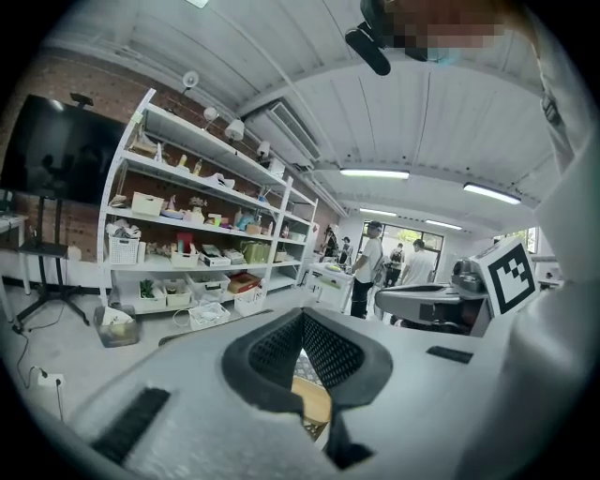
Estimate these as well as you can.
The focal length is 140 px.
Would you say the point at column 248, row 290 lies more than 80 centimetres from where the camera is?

Yes

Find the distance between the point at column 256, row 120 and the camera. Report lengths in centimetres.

161 centimetres

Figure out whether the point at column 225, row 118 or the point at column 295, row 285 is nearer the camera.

The point at column 225, row 118

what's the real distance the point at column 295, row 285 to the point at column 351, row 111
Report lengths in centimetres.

324 centimetres

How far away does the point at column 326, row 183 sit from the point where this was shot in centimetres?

410 centimetres

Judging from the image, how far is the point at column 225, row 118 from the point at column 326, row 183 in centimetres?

318 centimetres

